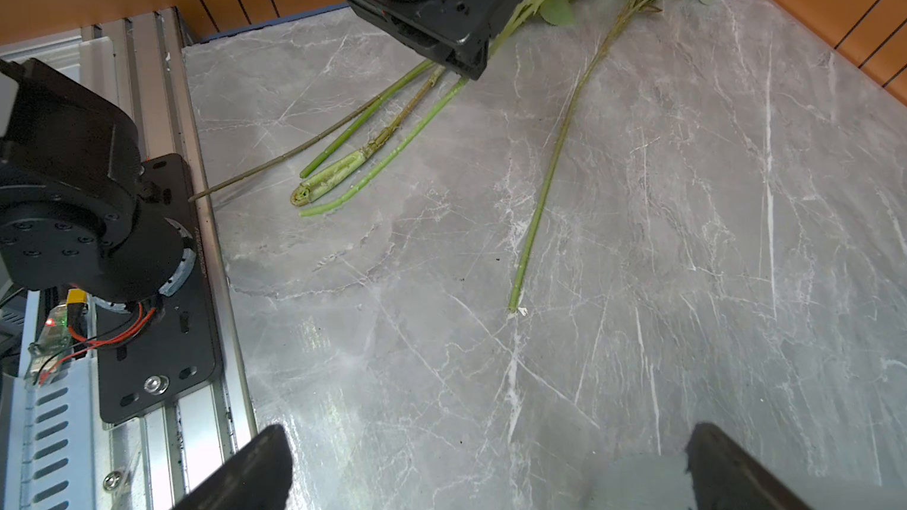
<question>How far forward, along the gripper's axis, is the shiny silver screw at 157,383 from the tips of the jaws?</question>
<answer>13.1cm</answer>
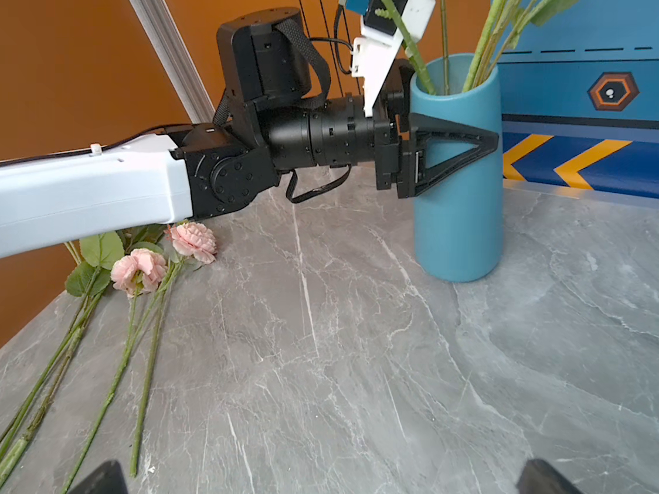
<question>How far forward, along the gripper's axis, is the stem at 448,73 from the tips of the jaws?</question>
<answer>32.9cm</answer>
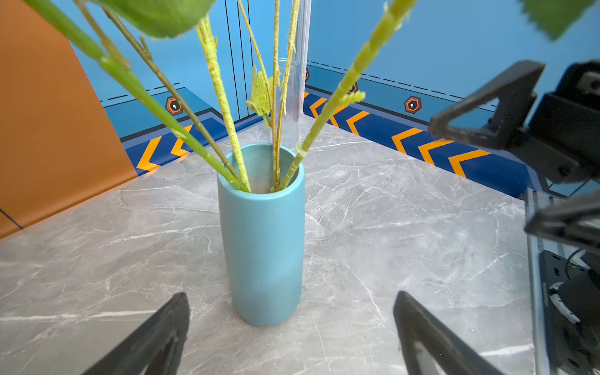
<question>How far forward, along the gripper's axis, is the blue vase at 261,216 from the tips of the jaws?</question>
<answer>6.9cm</answer>
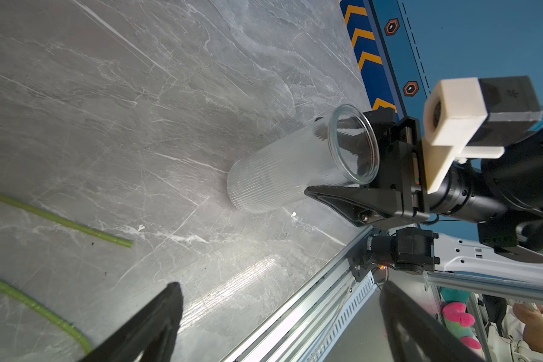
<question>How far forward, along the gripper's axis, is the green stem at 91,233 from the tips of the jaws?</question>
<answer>11.1cm</answer>
